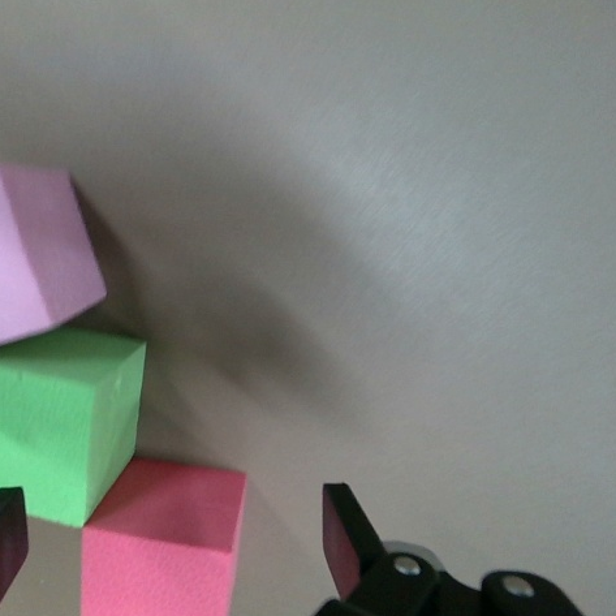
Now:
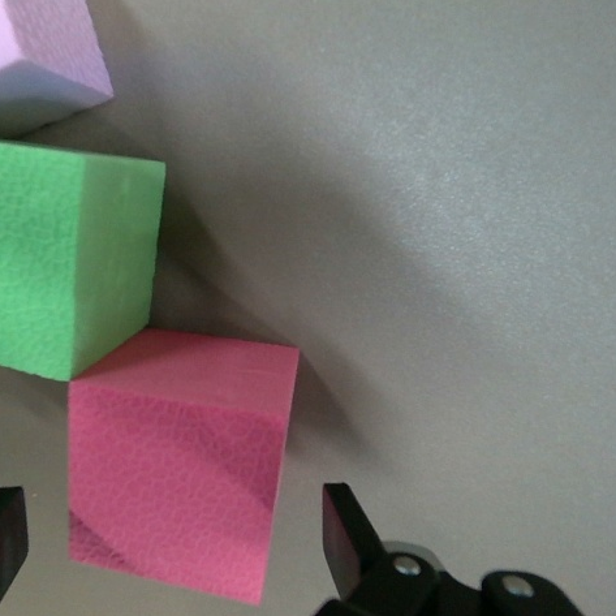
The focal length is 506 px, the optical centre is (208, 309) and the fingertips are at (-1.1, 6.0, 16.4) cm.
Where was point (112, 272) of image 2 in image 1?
[109, 441]
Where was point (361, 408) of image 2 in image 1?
[295, 517]
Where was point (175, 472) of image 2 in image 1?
[158, 588]
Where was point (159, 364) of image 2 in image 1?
[142, 501]
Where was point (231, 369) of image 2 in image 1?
[195, 504]
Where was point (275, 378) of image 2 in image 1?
[228, 511]
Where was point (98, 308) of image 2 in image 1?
[100, 469]
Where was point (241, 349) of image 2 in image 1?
[202, 481]
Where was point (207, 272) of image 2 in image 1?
[175, 416]
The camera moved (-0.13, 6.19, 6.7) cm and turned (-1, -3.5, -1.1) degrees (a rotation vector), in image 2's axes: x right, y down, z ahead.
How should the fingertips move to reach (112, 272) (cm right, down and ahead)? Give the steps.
Match in image 1: (109, 441)
Lens distortion: small
Corrected for the turn = (109, 441) rotated by (1, 3.5, 1.1) degrees = (139, 429)
Parallax in y = 429 - 272 = 157 px
Pixels from centre = 429 - 309 = 120 px
Depth = (focal length * move down - pixels from centre * move ahead) / parallax = (506 * 6.19 - 120 * 6.7) / 157 = (3132.14 - 804) / 157 = 2328.14 / 157 = 14.8 cm
Right of the camera = (x - centre x) * depth / focal length = (112 - 208) * 14.8 / 506 = -2.8 cm
Down from the camera = (y - centre y) * depth / focal length = (272 - 309) * 14.8 / 506 = -1.1 cm
Offset = (right, down, depth) - fingertips = (-2.8, -1.1, 14.8) - (-1.1, 6.0, 16.4) = (-1.7, -7.1, -1.6) cm
If I closed now, would that point be between the fingertips? no
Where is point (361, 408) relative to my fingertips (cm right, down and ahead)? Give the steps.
Match in image 1: (295, 517)
Lens distortion: small
Corrected for the turn = (295, 517) rotated by (1, 3.5, 1.1) degrees = (322, 511)
Parallax in y = 511 - 408 = 103 px
Pixels from centre = 511 - 309 = 202 px
Depth = (focal length * move down - pixels from centre * move ahead) / parallax = (506 * 6.19 - 202 * 6.7) / 103 = (3132.14 - 1353.4) / 103 = 1778.74 / 103 = 17.3 cm
Right of the camera = (x - centre x) * depth / focal length = (361 - 208) * 17.3 / 506 = 5.2 cm
Down from the camera = (y - centre y) * depth / focal length = (408 - 309) * 17.3 / 506 = 3.4 cm
Offset = (right, down, depth) - fingertips = (5.2, 3.4, 17.3) - (-1.1, 6.0, 16.4) = (6.3, -2.6, 0.9) cm
If I closed now, would that point be between the fingertips? no
